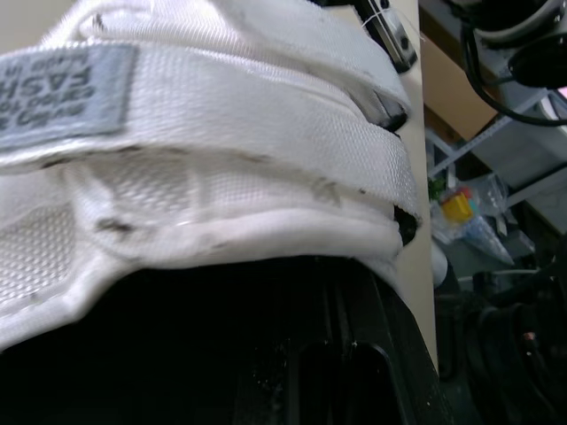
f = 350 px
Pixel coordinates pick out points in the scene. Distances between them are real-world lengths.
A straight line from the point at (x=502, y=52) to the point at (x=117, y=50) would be 312 millimetres long.
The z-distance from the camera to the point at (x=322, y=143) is 62 millimetres.
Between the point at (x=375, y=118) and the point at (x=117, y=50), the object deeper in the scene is the point at (x=375, y=118).
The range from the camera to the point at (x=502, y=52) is 273 millimetres.
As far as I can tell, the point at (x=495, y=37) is 260 millimetres from the camera.
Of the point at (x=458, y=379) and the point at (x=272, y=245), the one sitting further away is the point at (x=458, y=379).
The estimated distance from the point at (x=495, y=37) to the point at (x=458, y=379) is 254 millimetres.
